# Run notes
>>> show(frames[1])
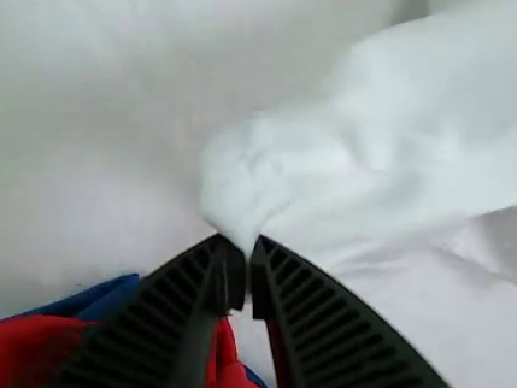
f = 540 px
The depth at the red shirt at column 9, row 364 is 22.1cm.
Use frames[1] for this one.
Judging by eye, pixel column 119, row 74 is 21.4cm from the camera.
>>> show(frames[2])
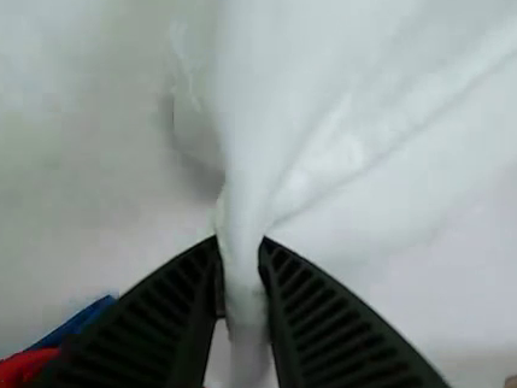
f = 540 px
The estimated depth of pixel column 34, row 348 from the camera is 25.1cm.
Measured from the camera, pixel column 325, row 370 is 8.9cm away.
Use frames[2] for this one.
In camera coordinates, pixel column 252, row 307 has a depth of 12.7cm.
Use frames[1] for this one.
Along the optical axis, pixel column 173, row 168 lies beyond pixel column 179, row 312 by 12.1cm.
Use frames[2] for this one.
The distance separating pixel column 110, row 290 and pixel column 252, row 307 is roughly 14.5cm.
